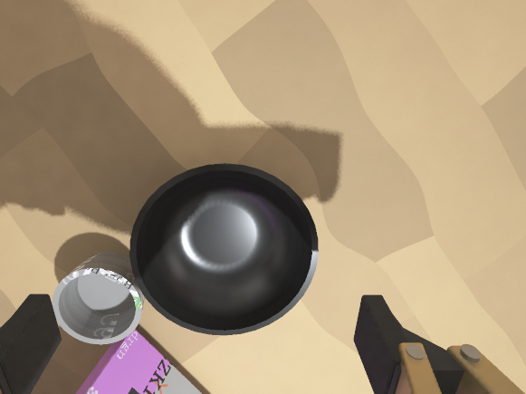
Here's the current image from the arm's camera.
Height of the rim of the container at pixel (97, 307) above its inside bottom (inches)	0.7
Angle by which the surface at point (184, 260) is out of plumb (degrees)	61
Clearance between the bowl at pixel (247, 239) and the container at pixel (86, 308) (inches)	0.2
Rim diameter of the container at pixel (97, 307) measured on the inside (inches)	1.5
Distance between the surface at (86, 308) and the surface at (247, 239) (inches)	3.7
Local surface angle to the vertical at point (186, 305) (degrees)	27
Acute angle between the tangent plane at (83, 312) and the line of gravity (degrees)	8
